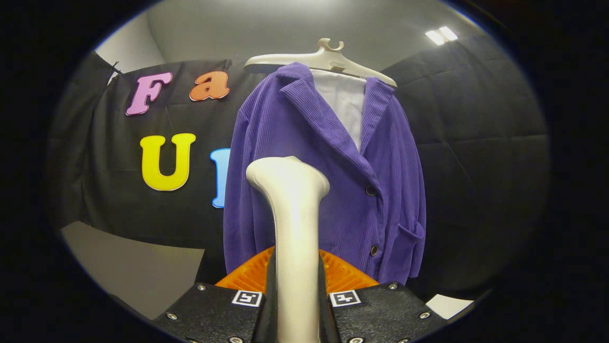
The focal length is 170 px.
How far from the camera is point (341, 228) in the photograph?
253 mm

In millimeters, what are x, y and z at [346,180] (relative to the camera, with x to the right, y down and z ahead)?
(64, 15, 258)

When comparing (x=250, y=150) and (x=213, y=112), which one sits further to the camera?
(x=213, y=112)

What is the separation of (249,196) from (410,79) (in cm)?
102.3

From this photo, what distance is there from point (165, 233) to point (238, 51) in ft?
4.29

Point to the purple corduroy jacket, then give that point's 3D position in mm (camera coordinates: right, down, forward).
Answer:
[344,196], at (62, 43, 258)

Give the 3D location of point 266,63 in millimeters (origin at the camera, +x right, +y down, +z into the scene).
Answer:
(-76, -256, 286)

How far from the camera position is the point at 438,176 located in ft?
1.88

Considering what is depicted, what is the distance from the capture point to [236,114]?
78.5cm

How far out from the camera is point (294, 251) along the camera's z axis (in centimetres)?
10.7

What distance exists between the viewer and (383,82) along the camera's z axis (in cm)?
31.8

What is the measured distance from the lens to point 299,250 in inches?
4.24

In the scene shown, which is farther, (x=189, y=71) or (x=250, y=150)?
(x=189, y=71)

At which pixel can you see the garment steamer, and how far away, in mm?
(294, 230), 118 mm

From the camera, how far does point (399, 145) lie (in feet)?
0.99

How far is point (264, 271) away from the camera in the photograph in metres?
0.10

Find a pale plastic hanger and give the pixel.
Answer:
[323,58]

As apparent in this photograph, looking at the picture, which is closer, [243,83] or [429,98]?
[429,98]

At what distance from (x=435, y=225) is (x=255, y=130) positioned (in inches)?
30.73

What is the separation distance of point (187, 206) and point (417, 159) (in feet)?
2.86
